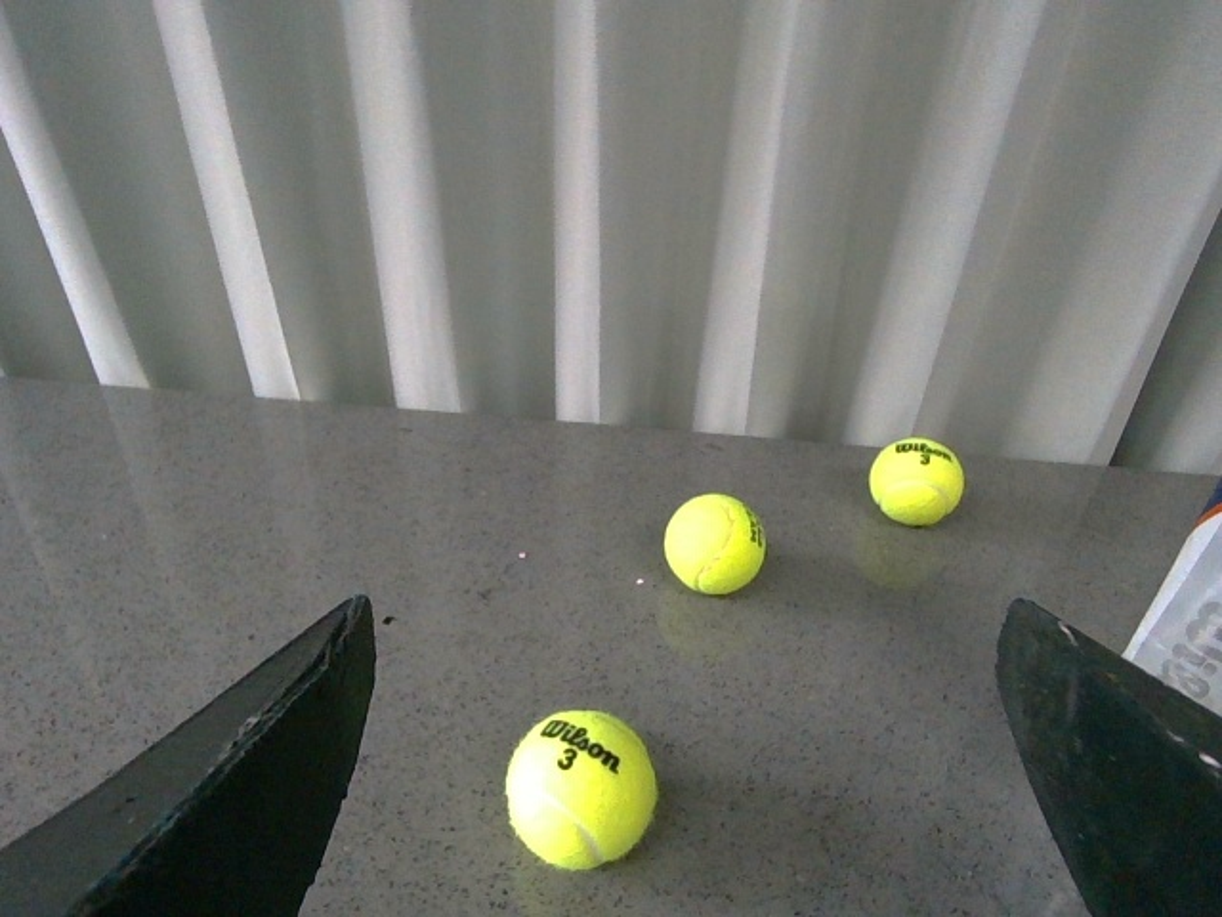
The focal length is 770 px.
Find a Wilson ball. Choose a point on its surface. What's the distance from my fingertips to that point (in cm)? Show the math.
Where the fingertips would meet: pixel (677, 630), depth ≈ 10.2 cm
Wilson ball: pixel (581, 788), depth ≈ 32.1 cm
Ahead = object depth − fingertip depth = 32.1 − 10.2 = 21.9 cm
Right of the fingertips ≈ -2.1 cm
Down from the fingertips ≈ 11.3 cm
Total distance = √(ahead² + right² + down²) = √(21.9² + (-2.1)² + 11.3²) = 24.7 cm
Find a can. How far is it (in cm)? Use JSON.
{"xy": [1188, 614], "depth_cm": 30.6}
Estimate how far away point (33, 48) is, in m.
0.588
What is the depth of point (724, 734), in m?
0.415
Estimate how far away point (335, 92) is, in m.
0.598
